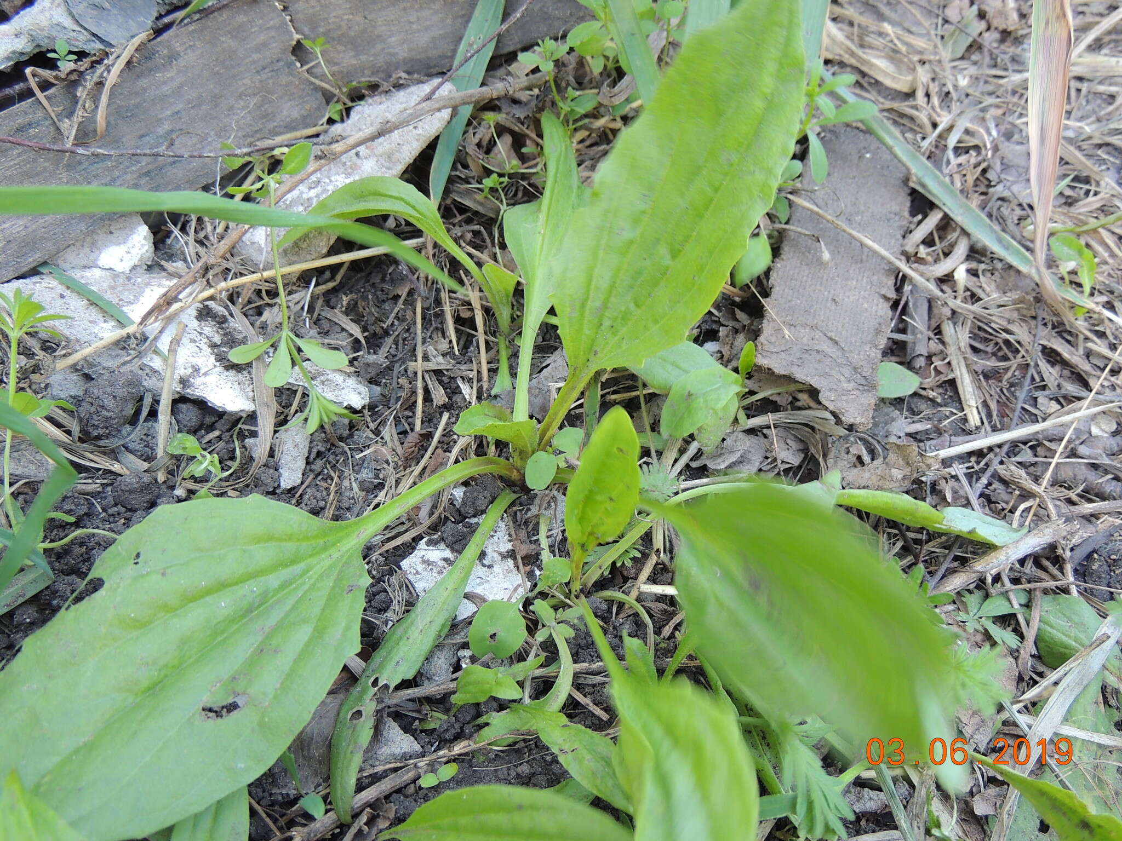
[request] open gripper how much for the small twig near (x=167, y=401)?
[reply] 3 mm
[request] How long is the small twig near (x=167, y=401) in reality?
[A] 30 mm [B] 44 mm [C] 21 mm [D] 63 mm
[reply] [B]
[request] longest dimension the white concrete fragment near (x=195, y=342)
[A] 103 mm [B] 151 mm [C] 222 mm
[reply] [A]
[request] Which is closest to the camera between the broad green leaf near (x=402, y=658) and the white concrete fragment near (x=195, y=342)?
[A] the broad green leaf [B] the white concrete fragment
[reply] [A]
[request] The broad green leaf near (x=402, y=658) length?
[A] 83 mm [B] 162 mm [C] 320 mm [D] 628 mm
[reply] [A]
